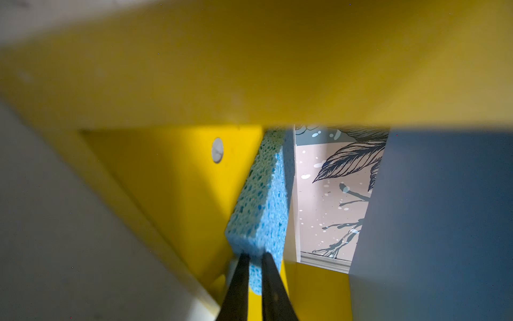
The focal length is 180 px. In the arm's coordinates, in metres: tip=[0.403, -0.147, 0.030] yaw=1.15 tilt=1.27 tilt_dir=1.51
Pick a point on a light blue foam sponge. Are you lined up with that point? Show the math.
Light blue foam sponge: at (255, 231)
Going straight down, the gripper lands at: (236, 257)
Gap right in the image ≈ -0.009 m, ignoring height (the point only appears right of the landing spot because of the viewpoint)
Gap up in the image ≈ 0.021 m
Image right, in the arm's axes = (cos(yaw), sin(yaw)) = (cos(1.15), sin(1.15)) = (0.408, 0.913)
Image up, in the arm's axes = (-sin(yaw), cos(yaw)) = (-0.913, 0.408)
Move = gap right × image right + gap up × image up = -0.009 × (0.408, 0.913) + 0.021 × (-0.913, 0.408) = (-0.023, 0.000) m
Target = tip + move = (0.403, -0.147) + (-0.023, 0.000) = (0.380, -0.147) m
Distance to move = √((-0.023)² + 0.000²) = 0.023 m
Lined up (within 0.02 m)? 0.023 ≥ 0.02, so no
